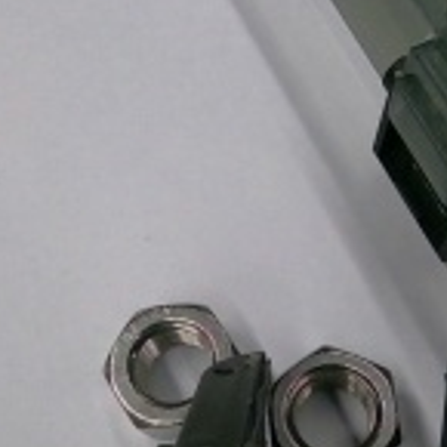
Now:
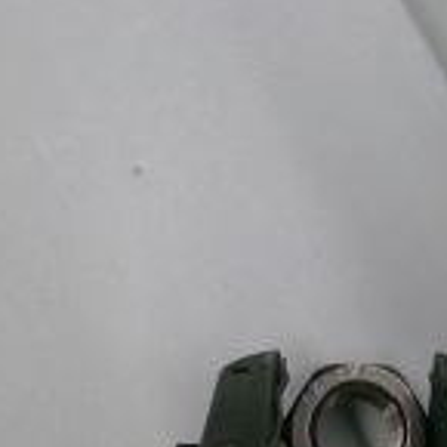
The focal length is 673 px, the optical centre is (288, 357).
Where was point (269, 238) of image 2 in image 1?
[106, 227]
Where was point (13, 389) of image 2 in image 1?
out of view
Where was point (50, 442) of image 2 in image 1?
out of view
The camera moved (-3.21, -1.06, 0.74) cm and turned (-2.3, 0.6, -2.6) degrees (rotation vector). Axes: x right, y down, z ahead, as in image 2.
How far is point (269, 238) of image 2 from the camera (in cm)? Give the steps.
Match in image 1: (106, 227)
Lens distortion: small
With the camera's turn undone = (106, 227) rotated by (2.3, -0.6, 2.6) degrees = (104, 190)
Parallax in x = 104 - 269 = -165 px
Pixels from centre = 104 - 288 = -184 px
Depth = (focal length × move right - pixels from centre × move ahead) / parallax = (673 × (-3.21) - (-184) × 0.74) / (-165) = (-2160.33 - (-136.16)) / (-165) = -2024.17 / (-165) = 12.3 cm
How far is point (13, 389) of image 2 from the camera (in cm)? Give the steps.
Match in image 1: out of view, so can't triangulate
Depth by eye ≈ 11.6 cm
